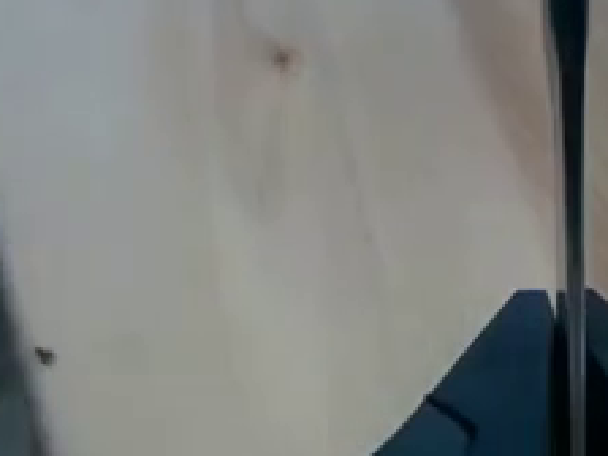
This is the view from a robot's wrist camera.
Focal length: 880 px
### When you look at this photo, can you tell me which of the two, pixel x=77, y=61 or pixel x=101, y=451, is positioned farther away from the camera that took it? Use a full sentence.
Of pixel x=77, y=61 and pixel x=101, y=451, the one with the larger depth is pixel x=77, y=61.

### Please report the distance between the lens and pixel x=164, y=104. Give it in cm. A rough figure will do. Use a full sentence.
In this image, the depth of pixel x=164, y=104 is roughly 15 centimetres.

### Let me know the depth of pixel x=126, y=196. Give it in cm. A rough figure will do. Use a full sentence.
The distance between the lens and pixel x=126, y=196 is 15 centimetres.

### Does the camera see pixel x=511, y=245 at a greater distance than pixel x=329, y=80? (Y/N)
N

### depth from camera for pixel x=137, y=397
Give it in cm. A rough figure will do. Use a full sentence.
The depth of pixel x=137, y=397 is 13 centimetres.

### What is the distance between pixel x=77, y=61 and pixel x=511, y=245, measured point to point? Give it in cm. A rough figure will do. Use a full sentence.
Measured in 3D, the distance from pixel x=77, y=61 to pixel x=511, y=245 is 9 centimetres.

